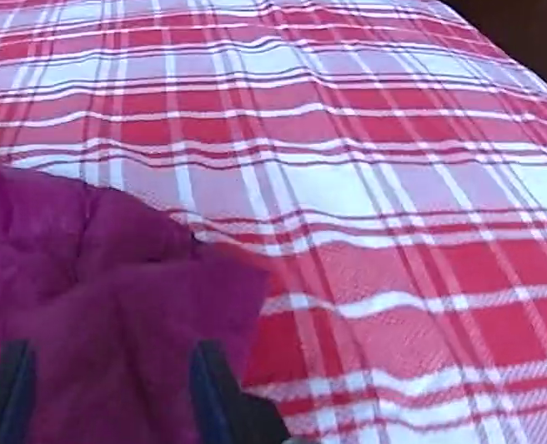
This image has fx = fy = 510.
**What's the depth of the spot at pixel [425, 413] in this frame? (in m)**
0.185 m.

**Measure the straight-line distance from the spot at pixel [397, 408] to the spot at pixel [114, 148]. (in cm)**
21.2 cm.

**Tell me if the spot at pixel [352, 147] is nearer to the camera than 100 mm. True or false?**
False.

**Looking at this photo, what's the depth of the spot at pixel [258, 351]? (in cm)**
19.9 cm.

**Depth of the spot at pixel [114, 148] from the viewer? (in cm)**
29.1 cm.

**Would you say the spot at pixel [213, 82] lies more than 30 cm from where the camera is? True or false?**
True.

